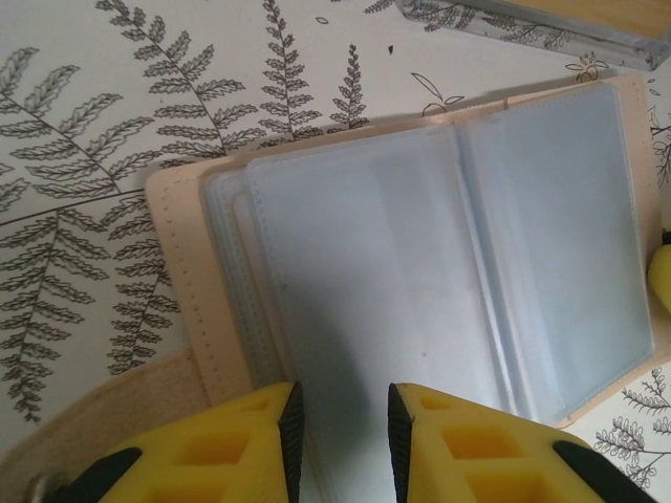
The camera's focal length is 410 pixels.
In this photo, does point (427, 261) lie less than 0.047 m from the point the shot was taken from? No
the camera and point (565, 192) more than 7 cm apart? Yes
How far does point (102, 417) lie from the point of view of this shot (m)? Estimated at 0.090 m.
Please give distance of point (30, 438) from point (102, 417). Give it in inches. Roughly 0.5 in.
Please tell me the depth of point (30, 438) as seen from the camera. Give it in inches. It's 3.4 in away.
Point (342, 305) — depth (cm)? It's 10.3 cm away.
